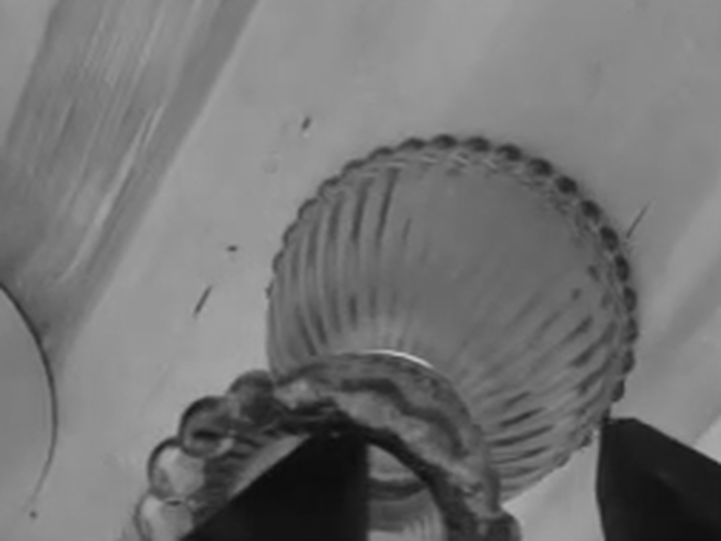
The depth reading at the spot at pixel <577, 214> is 6.1 inches.
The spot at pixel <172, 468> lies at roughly 4.0 inches from the camera.
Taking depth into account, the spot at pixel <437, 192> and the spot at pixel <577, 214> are 1.1 inches apart.
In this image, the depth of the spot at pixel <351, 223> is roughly 5.5 inches.
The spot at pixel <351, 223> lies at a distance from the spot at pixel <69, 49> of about 3.0 inches.
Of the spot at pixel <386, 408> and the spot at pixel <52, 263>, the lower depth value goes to the spot at pixel <386, 408>.
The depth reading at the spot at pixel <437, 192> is 5.5 inches.
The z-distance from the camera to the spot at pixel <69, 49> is 7.0 inches.
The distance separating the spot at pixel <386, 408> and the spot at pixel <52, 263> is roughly 4.5 inches.
